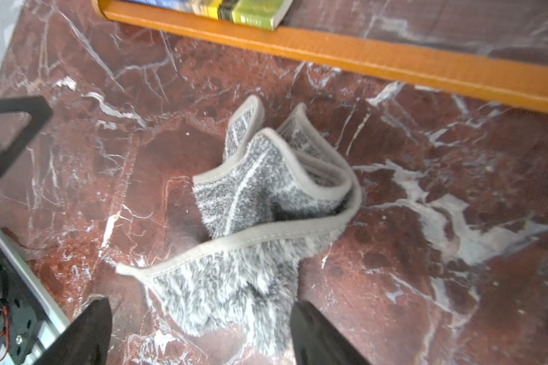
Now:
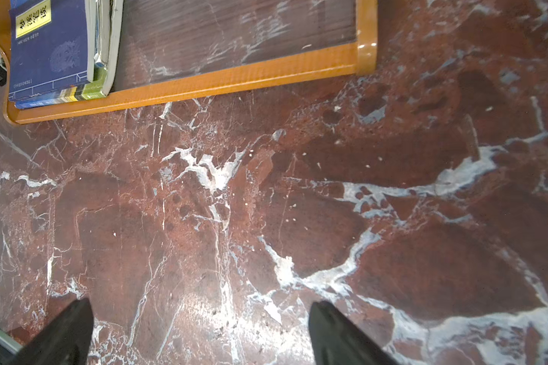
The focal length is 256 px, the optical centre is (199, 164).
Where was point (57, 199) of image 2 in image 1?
[142, 146]
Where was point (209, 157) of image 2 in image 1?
[460, 204]
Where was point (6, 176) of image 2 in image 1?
[70, 84]
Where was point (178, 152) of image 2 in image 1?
[389, 168]
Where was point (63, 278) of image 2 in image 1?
[127, 249]
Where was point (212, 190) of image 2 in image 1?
[446, 257]
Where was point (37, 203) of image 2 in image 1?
[110, 138]
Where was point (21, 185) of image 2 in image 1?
[91, 105]
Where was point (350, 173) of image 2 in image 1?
out of view
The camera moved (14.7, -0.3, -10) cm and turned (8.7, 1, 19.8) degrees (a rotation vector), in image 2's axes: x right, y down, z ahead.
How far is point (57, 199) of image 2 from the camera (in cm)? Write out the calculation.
Match in image 1: (142, 146)
Lens distortion: small
Without the rotation = (142, 146) rotated by (-8.7, -1, -19.8) degrees = (141, 206)
Parallax in x = 141 − 57 = 84 px
Pixels from centre = 141 − 199 = -58 px
Depth = (focal length × move right − pixels from centre × move ahead) / parallax = (256 × 14.7 − (-58) × (-10)) / 84 = (3763.2 − 580) / 84 = 3183.2 / 84 = 37.9 cm
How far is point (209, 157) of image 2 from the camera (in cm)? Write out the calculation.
Match in image 1: (460, 204)
Lens distortion: small
Without the rotation = (460, 204) rotated by (-8.7, -1, -19.8) degrees = (458, 152)
Parallax in x = 458 − 209 = 249 px
Pixels from centre = 458 − 199 = 259 px
Depth = (focal length × move right − pixels from centre × move ahead) / parallax = (256 × 14.7 − 259 × (-10)) / 249 = (3763.2 − (-2590)) / 249 = 6353.2 / 249 = 25.5 cm
